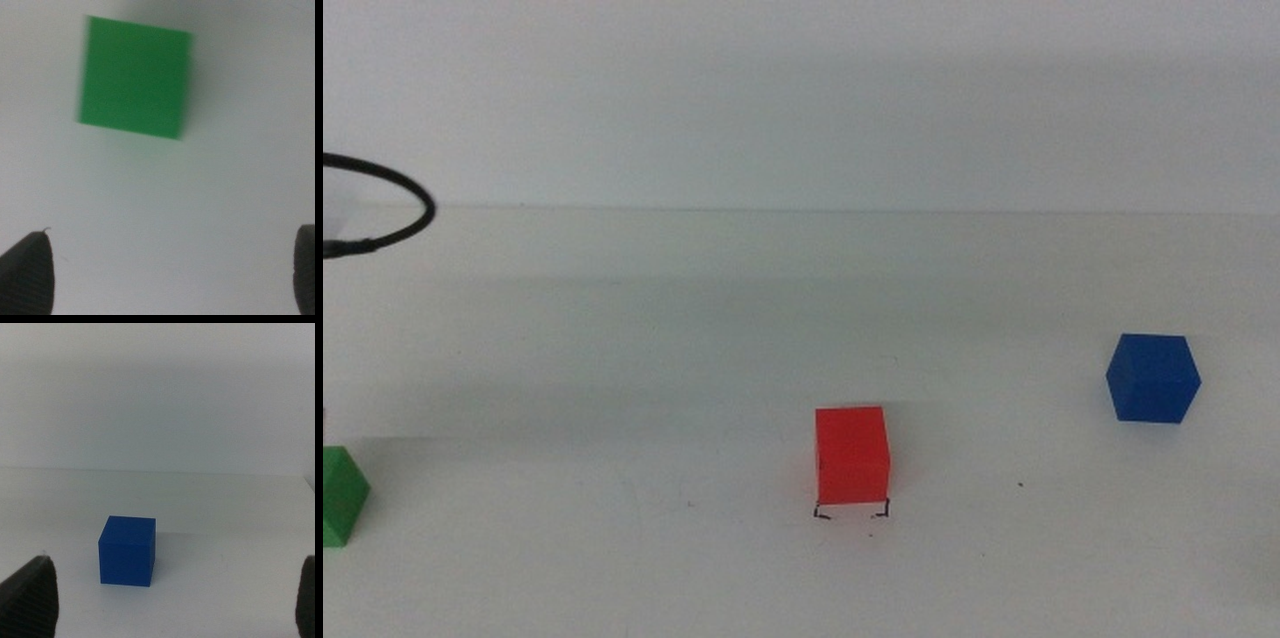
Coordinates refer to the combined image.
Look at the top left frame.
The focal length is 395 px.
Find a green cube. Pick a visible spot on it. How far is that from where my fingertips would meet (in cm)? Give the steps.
Where the fingertips would meet: at (175, 254), depth ≈ 11.9 cm
Green cube: at (135, 77), depth ≈ 18.6 cm
Ahead = object depth − fingertip depth = 18.6 − 11.9 = 6.7 cm
Right of the fingertips ≈ -1.7 cm
Down from the fingertips ≈ -6.7 cm
Straight-line distance = √(ahead² + right² + down²) = √(6.7² + (-1.7)² + (-6.7)²) = 9.6 cm
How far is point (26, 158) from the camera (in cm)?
23.5
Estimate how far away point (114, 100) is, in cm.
18.6
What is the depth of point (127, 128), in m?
0.188
